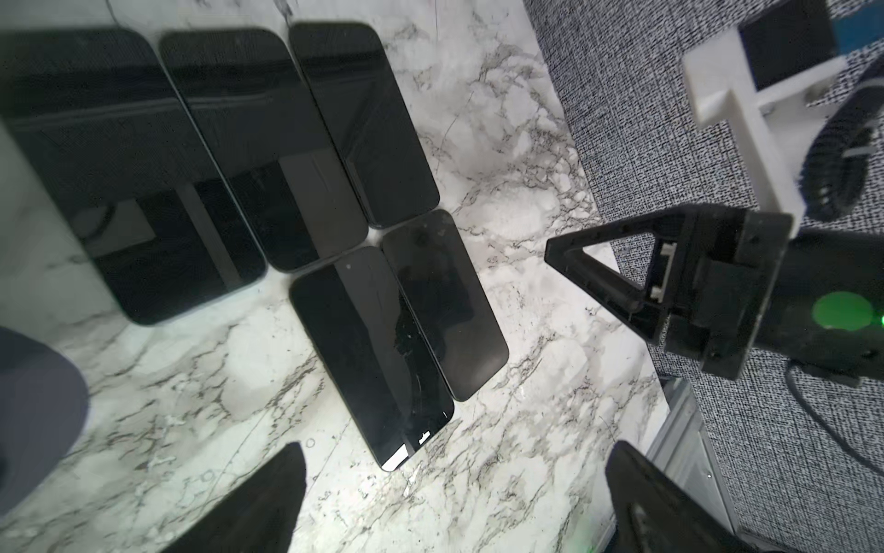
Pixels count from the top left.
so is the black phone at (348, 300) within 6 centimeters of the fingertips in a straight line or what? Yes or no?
no
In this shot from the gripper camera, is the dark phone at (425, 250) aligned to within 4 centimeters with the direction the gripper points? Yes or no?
yes
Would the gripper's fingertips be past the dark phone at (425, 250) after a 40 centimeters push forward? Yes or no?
yes
